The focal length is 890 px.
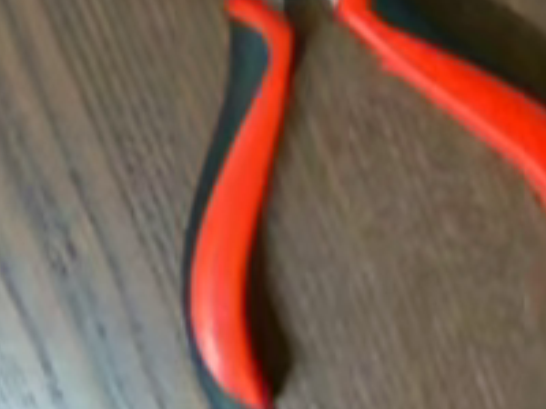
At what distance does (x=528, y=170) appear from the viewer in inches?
6.28

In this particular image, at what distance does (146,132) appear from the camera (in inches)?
6.40

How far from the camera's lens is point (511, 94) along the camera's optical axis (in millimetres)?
155

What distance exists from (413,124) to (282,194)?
0.088ft

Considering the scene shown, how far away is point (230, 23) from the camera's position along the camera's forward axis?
0.15 metres

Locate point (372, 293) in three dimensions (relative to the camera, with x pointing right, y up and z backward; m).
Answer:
(0.019, -0.017, -0.173)

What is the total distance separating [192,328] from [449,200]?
0.05 meters

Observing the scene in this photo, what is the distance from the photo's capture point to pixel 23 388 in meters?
0.17

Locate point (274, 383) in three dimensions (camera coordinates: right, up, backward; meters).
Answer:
(0.000, -0.036, -0.177)

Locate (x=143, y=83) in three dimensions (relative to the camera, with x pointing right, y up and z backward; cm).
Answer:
(-2.4, 2.2, -16.0)

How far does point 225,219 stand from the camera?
159 mm

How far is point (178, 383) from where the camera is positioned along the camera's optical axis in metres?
0.18

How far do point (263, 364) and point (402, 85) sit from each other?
0.196 feet

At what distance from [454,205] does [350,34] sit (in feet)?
0.12

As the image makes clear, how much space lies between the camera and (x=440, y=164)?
16.7 cm

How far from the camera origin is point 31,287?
16.9 centimetres
